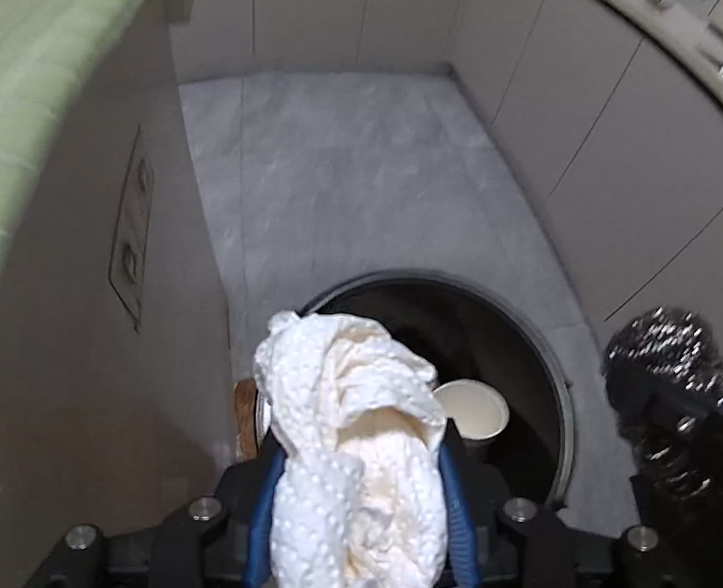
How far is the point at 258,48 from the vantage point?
5.043 feet

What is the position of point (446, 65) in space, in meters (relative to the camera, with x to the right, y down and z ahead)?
(0.401, -1.088, 1.776)

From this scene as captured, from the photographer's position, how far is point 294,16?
1.437m

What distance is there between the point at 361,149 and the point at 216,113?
1.956ft

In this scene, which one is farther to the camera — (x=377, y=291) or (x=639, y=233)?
(x=639, y=233)

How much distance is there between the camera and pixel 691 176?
2.356ft

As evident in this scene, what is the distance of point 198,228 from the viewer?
685 mm

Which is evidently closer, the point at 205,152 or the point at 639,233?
the point at 639,233

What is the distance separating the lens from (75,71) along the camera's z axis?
0.166 meters

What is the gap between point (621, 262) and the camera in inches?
39.75

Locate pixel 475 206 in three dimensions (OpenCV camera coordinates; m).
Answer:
(0.389, -0.303, 1.393)

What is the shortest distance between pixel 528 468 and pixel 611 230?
0.947m

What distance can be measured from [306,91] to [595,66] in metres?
1.128

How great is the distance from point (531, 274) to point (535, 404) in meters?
1.002

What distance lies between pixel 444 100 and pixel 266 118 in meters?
0.777

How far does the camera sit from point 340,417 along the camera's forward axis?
10.8 centimetres

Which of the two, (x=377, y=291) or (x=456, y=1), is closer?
(x=377, y=291)

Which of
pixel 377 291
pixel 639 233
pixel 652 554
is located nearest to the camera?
pixel 652 554

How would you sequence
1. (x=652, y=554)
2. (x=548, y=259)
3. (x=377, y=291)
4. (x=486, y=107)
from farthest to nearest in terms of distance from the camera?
(x=486, y=107) → (x=548, y=259) → (x=377, y=291) → (x=652, y=554)

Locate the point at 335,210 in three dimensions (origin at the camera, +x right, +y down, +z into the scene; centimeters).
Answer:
(-7.9, -25.8, 129.6)

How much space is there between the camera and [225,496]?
83 millimetres

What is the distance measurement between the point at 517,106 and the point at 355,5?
2.518 ft

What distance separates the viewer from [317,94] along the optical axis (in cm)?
161.4
